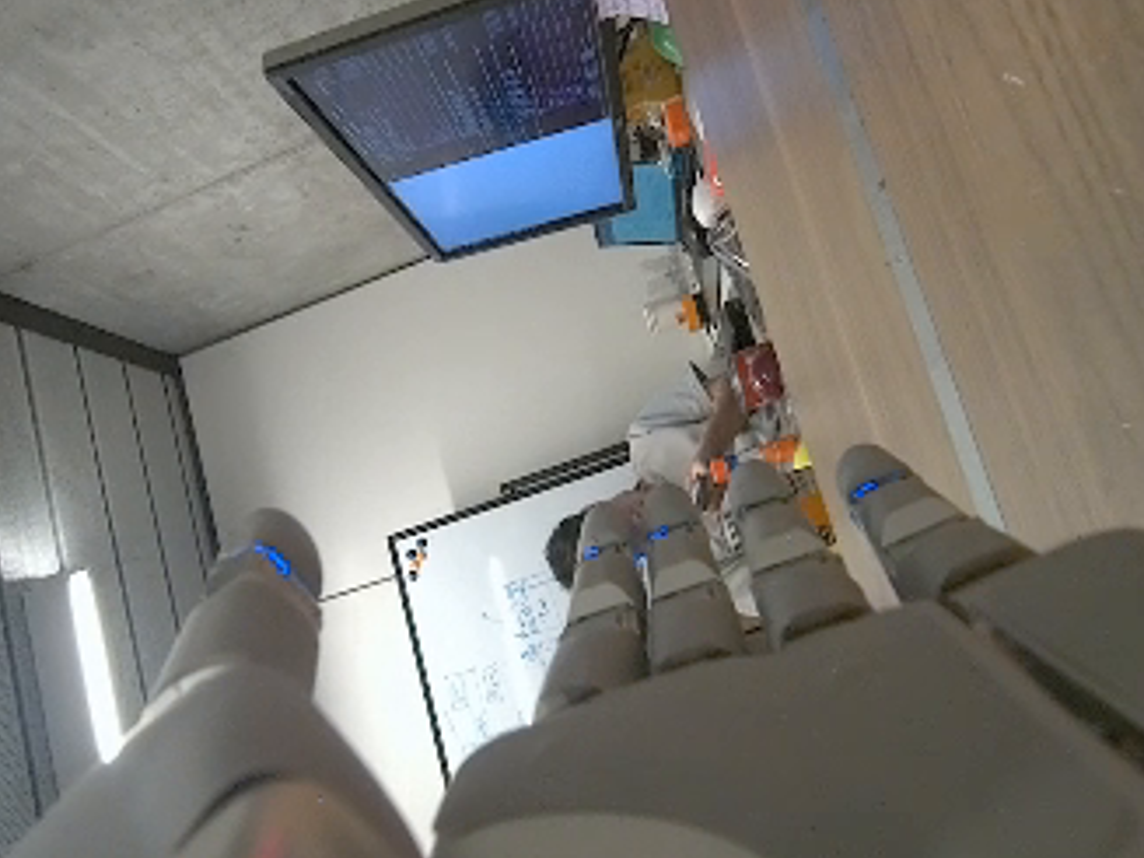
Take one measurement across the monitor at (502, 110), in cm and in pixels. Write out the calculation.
Real size ≈ 36.0 cm
Edge pixels: (348, 162), (613, 74)
Apparent size = sqrt((613 - 348)^2 + (162 - 74)^2) = 279 px
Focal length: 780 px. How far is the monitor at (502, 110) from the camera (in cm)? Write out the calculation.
Distance from the camera = focal length * real size / apparent size = 780 * 36.0 / 279 = 100.6 cm
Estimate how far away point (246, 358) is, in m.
2.575
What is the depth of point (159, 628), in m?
2.176
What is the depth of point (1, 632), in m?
1.699
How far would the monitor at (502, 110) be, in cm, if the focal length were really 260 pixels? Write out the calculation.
Distance from the camera = focal length * real size / apparent size = 260 * 36.0 / 279 = 33.5 cm
